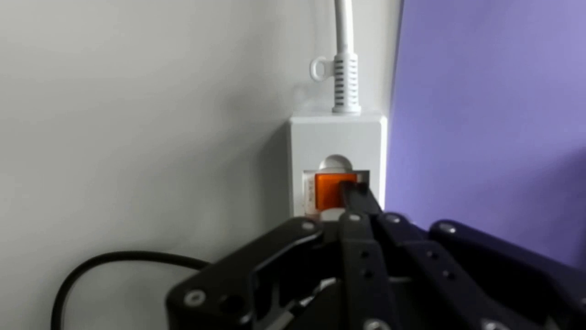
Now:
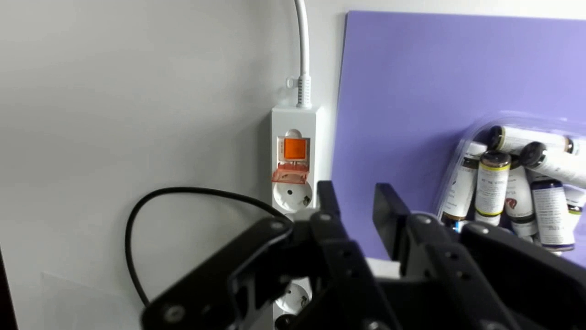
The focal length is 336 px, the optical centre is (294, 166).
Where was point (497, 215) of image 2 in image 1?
out of view
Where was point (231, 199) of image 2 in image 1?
hidden
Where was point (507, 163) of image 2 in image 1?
out of view
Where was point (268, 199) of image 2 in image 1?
hidden
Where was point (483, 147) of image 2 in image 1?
out of view
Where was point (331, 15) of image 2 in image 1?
out of view
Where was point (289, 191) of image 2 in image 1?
hidden
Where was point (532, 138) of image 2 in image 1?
out of view
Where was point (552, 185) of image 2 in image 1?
out of view
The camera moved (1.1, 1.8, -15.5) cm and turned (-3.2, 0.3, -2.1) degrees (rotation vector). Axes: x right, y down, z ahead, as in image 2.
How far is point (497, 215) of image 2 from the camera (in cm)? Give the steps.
Match in image 1: out of view, so can't triangulate
Depth by eye ≈ 32.3 cm
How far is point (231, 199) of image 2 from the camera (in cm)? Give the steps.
Match in image 1: hidden, so can't triangulate
Depth by eye ≈ 39.1 cm
